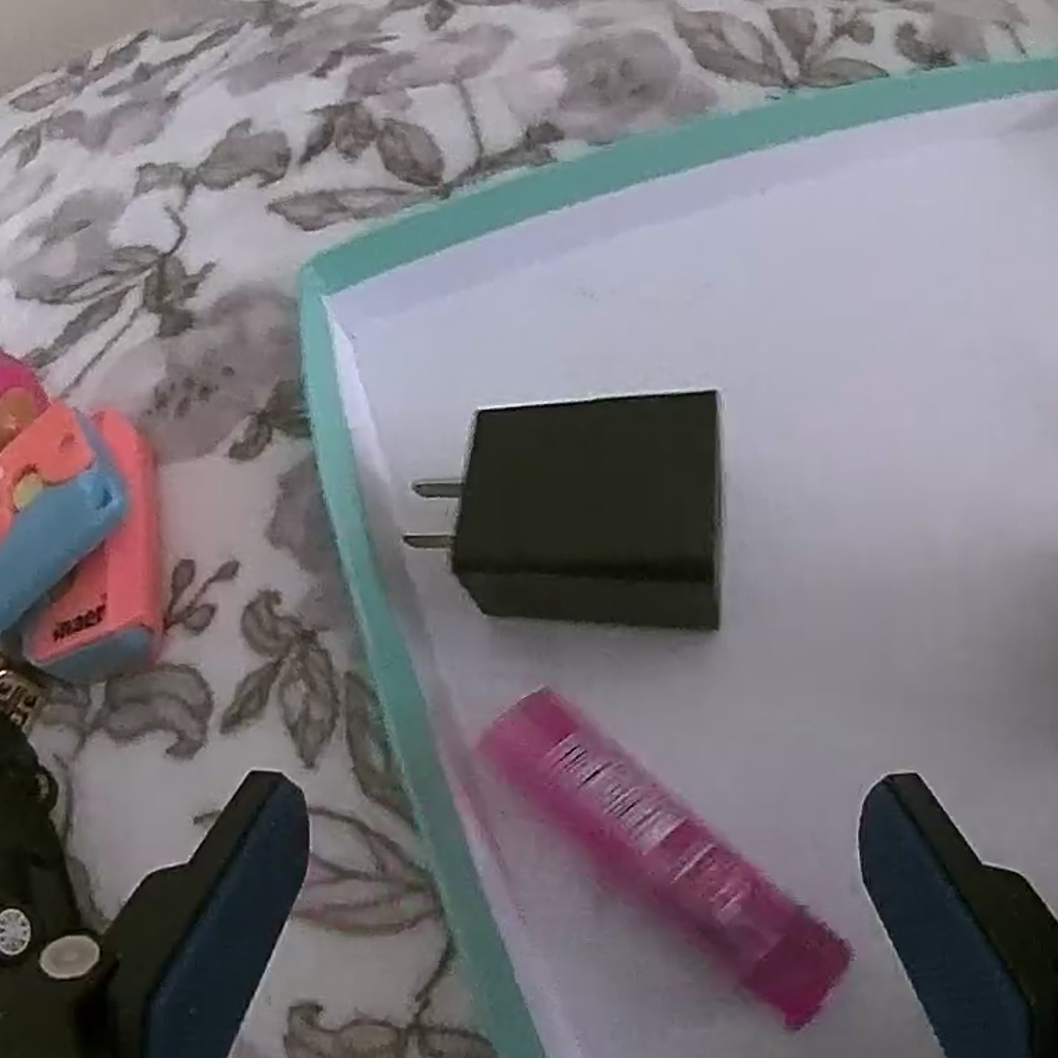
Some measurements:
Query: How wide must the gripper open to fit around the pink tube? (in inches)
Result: 0.8 inches
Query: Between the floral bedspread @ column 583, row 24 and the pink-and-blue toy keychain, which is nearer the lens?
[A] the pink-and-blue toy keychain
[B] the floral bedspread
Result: [A]
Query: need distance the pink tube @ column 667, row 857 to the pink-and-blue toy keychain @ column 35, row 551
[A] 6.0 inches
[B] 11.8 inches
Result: [A]
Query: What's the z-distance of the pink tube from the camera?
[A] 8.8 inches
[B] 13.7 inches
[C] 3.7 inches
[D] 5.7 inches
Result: [D]
